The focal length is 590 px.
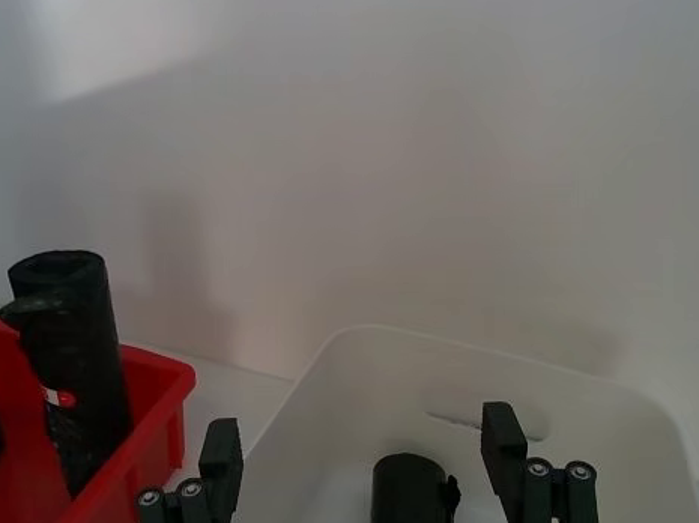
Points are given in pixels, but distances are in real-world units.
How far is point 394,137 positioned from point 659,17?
16.2 cm

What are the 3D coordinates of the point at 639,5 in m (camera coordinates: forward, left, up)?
(0.310, -0.155, 0.137)

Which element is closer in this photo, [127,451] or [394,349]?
[127,451]

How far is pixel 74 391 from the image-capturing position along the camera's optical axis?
32.5 centimetres

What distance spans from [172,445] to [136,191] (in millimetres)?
198

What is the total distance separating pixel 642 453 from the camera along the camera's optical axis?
1.042ft

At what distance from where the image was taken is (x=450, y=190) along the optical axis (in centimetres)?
38.7

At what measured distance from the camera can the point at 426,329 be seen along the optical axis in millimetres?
439

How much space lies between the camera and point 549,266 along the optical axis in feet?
1.275

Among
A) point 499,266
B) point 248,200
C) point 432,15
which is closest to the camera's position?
point 432,15

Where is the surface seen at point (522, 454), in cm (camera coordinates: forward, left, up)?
(15.0, -4.4, -4.9)

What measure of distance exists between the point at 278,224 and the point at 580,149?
21.3cm

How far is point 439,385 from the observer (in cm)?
36.8

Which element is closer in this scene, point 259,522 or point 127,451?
point 259,522

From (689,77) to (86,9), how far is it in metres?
0.390

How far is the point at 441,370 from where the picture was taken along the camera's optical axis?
1.192 feet

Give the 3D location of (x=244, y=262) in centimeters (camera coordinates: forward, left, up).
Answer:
(46.2, 8.2, 0.0)

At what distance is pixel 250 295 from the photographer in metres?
0.474

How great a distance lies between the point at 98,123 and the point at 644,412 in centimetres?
41.7

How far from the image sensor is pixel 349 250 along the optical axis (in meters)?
0.430

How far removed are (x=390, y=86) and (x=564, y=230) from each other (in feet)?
0.471

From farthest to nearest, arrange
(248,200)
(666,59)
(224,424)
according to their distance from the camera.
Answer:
1. (248,200)
2. (666,59)
3. (224,424)

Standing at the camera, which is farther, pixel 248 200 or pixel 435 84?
pixel 248 200
